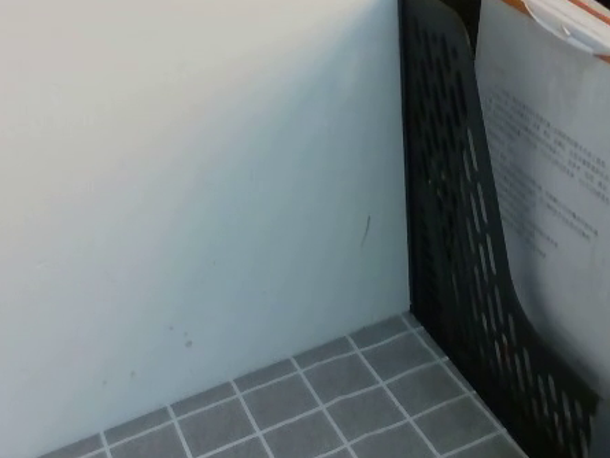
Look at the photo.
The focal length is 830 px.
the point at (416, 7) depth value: 53.4 centimeters
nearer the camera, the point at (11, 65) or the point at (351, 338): the point at (11, 65)
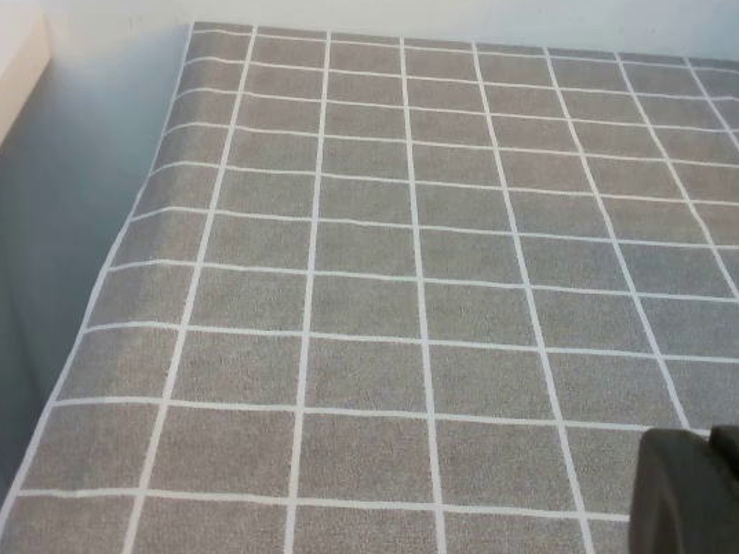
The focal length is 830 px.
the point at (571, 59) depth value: 58.0 centimeters
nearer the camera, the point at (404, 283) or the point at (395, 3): the point at (404, 283)
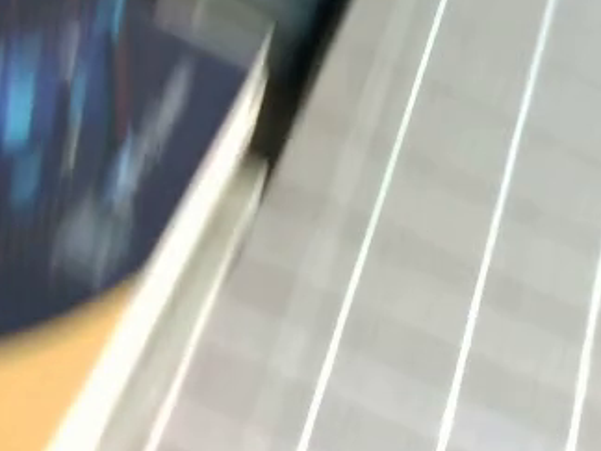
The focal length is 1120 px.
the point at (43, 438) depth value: 23.0 centimeters
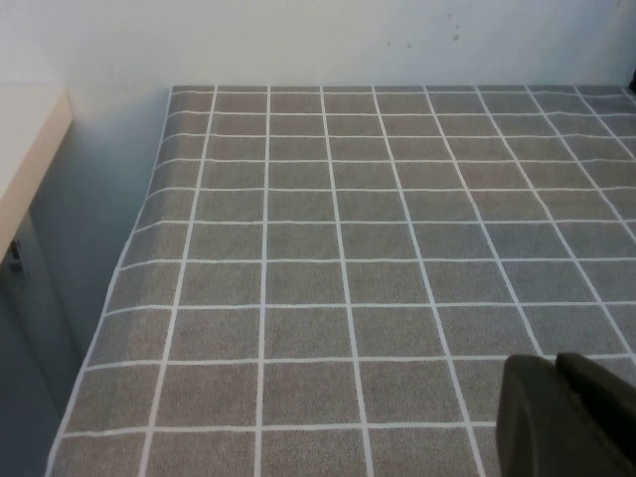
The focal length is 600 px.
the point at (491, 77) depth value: 59.8 centimeters
